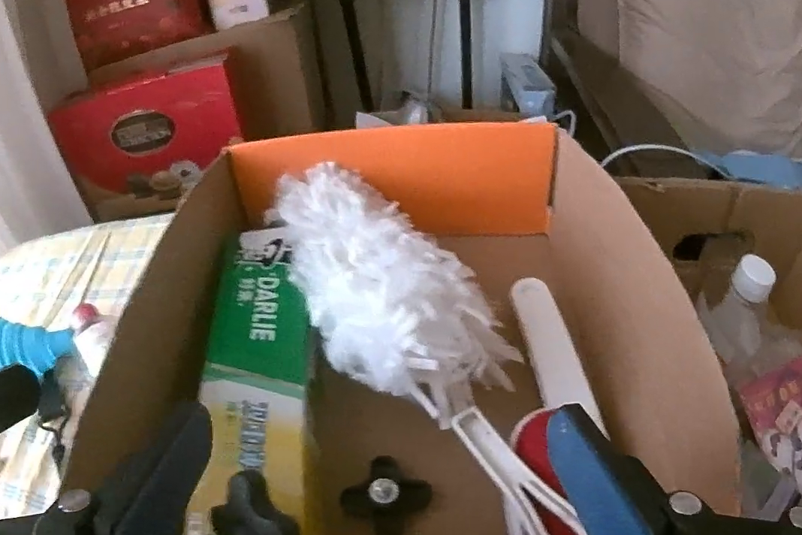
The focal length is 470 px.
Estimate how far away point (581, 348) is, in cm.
26.8
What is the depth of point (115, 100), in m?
0.582
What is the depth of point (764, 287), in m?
0.216
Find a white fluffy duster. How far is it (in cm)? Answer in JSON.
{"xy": [405, 321], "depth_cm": 19.0}
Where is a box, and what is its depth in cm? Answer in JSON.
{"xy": [255, 379], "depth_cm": 22.1}
